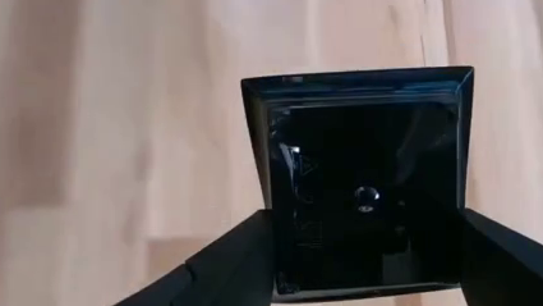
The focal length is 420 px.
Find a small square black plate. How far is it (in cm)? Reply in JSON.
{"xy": [358, 133], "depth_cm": 9.7}
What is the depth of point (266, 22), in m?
0.254
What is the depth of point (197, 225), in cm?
22.7
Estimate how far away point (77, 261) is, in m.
0.218
